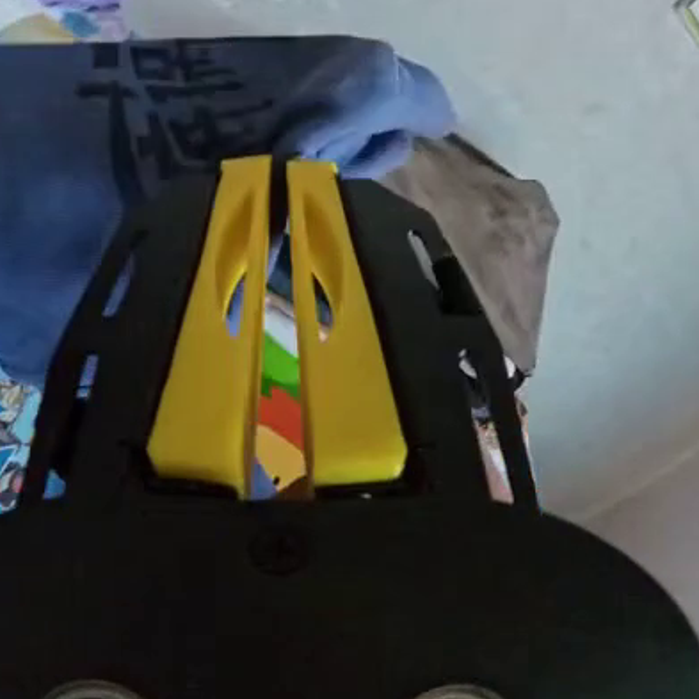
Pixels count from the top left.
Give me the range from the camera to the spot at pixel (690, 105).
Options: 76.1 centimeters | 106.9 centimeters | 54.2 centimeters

76.1 centimeters

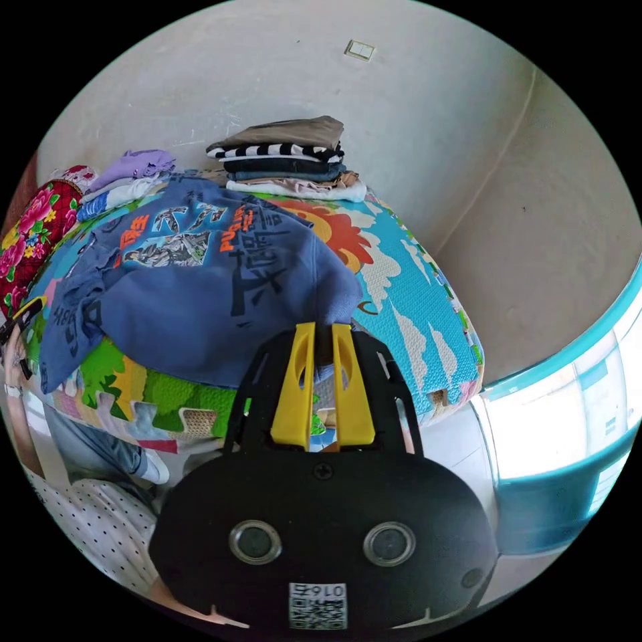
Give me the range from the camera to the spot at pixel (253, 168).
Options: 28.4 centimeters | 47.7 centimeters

47.7 centimeters

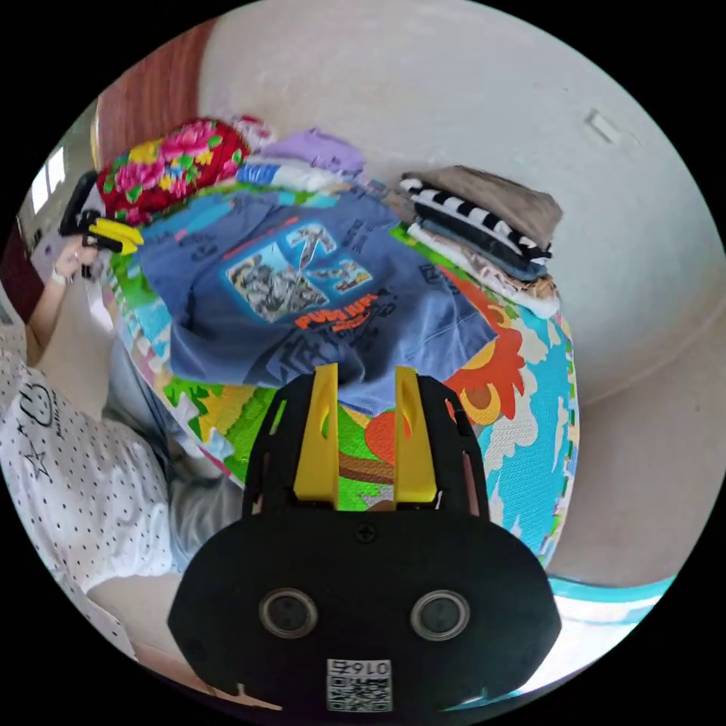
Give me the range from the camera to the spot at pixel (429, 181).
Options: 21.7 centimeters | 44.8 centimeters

44.8 centimeters

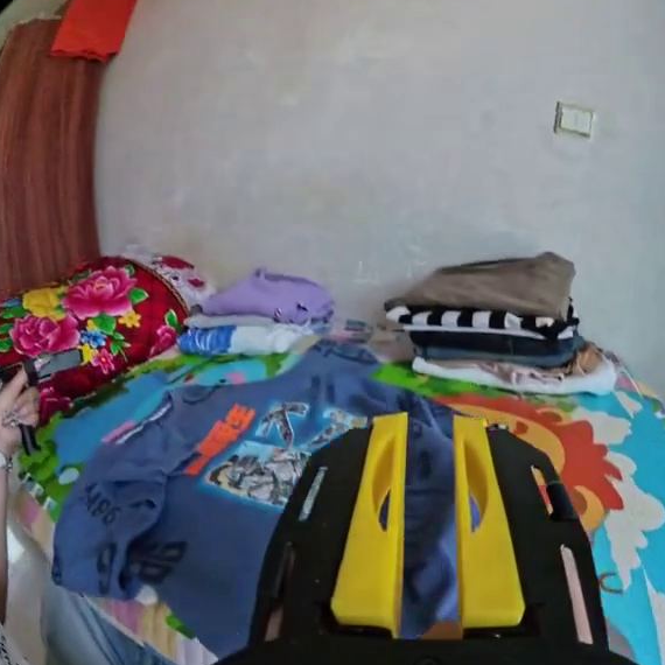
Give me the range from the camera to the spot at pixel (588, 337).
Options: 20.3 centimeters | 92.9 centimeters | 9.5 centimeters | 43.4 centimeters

92.9 centimeters

